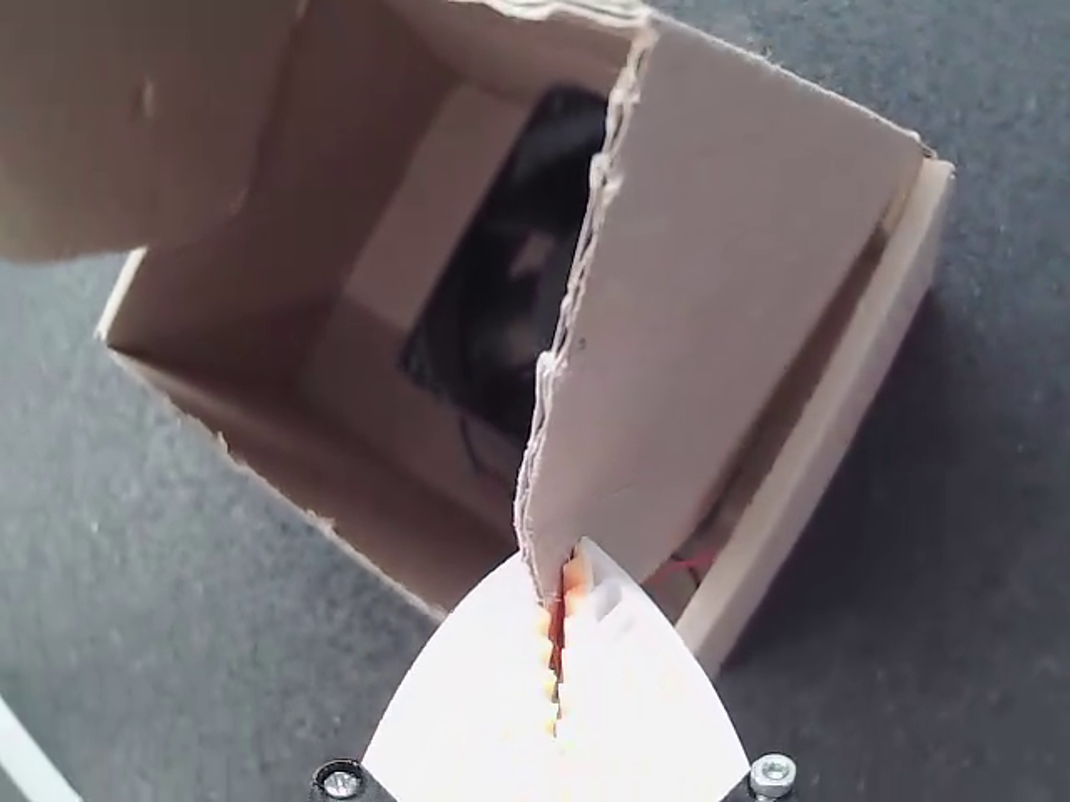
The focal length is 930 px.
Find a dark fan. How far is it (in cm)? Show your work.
Position in the image: (504, 301)
Opposite edges: (460, 412), (543, 94)
Apparent size = √((543 − 460)² + (412 − 94)²) = 329 px
True size ≈ 9.4 cm
Distance = focal length × true size / apparent size = 930 × 9.4 / 329 = 26.6 cm
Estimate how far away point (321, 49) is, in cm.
23.0
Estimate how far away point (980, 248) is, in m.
0.232
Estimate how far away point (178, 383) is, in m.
0.235
